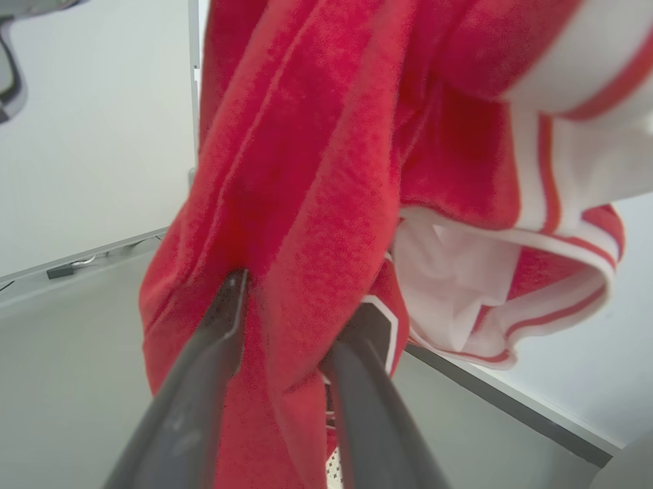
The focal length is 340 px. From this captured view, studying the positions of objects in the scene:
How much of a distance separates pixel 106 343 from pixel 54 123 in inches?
16.47

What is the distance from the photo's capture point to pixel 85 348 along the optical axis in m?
0.565

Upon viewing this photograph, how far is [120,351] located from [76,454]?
0.211 meters

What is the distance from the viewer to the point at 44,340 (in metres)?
0.556

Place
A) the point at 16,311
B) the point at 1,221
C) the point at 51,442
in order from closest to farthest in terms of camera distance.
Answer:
the point at 51,442
the point at 1,221
the point at 16,311

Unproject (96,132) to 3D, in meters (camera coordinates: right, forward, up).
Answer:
(-0.446, 0.610, 0.220)

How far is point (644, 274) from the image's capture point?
1.566ft

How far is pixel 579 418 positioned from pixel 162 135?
0.978 m

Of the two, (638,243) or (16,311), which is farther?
(16,311)

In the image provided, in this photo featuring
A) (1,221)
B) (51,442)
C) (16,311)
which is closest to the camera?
(51,442)

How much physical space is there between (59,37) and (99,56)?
67mm

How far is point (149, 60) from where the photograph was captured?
23.75 inches

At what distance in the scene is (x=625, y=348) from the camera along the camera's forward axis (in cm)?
51.0

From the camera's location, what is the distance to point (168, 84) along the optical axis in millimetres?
652

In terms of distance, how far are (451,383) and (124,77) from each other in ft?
2.917

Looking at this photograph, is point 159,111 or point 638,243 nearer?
point 638,243

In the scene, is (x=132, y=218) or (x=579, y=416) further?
(x=132, y=218)

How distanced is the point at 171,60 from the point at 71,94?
0.195 m

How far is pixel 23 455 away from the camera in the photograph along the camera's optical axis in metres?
0.381

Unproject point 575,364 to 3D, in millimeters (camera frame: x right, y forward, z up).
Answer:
(410, 559, -198)

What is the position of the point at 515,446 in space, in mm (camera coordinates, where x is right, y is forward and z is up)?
(345, 596, -368)

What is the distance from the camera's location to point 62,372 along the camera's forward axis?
0.511 m

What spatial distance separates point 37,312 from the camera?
2.031 ft
